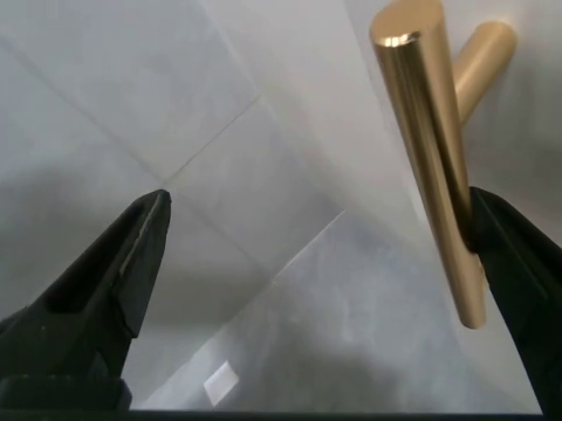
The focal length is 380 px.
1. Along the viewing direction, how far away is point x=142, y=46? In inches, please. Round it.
20 in
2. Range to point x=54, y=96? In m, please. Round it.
0.48 m
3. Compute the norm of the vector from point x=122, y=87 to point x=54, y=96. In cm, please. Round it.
8 cm
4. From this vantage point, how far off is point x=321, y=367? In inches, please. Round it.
29 in
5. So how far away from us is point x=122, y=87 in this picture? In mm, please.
511 mm
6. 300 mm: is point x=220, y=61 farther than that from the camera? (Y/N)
Y
